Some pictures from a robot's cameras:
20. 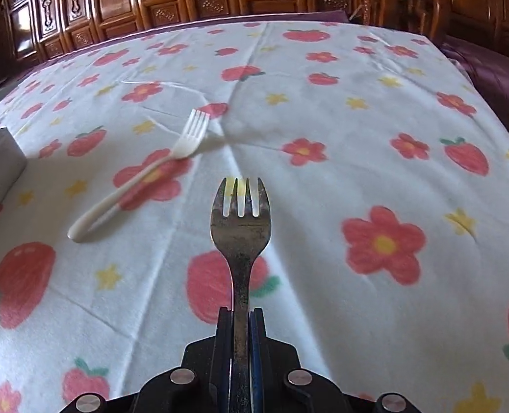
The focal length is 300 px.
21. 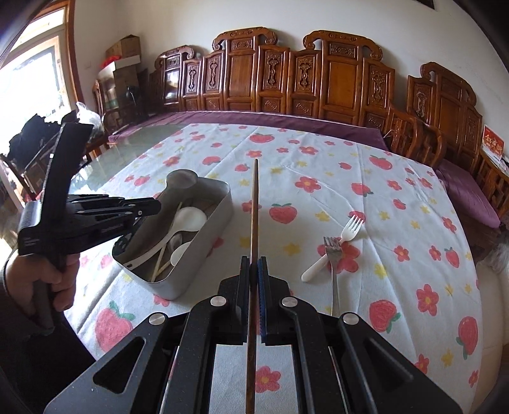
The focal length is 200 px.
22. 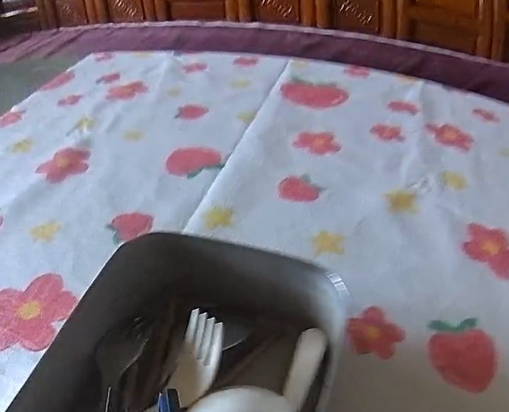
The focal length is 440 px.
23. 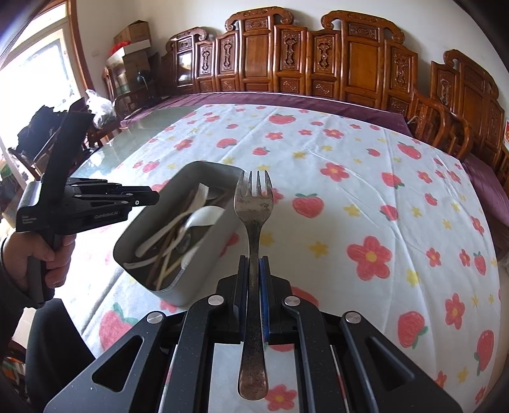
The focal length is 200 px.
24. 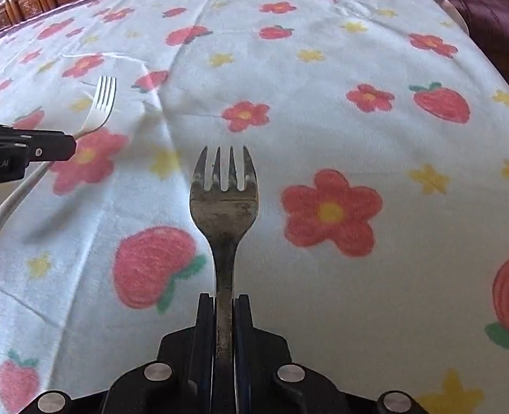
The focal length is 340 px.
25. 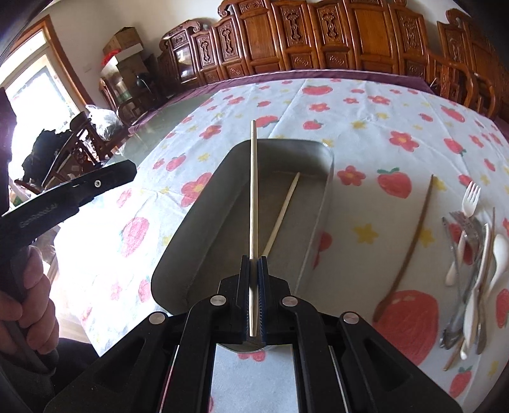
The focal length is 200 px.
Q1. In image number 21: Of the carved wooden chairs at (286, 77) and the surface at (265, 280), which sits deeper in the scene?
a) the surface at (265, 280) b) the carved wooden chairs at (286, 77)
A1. b) the carved wooden chairs at (286, 77)

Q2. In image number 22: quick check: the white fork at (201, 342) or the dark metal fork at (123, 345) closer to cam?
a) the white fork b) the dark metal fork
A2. a) the white fork

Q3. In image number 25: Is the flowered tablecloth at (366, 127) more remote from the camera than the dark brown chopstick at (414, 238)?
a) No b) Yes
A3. b) Yes

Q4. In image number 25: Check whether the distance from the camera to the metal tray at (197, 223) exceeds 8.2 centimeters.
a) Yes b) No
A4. a) Yes

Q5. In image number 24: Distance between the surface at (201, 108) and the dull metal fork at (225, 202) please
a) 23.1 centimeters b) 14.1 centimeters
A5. b) 14.1 centimeters

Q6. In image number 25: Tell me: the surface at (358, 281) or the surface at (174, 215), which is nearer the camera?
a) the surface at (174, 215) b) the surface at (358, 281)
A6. b) the surface at (358, 281)

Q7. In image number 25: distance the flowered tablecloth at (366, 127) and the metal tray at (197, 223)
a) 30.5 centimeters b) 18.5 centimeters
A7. a) 30.5 centimeters

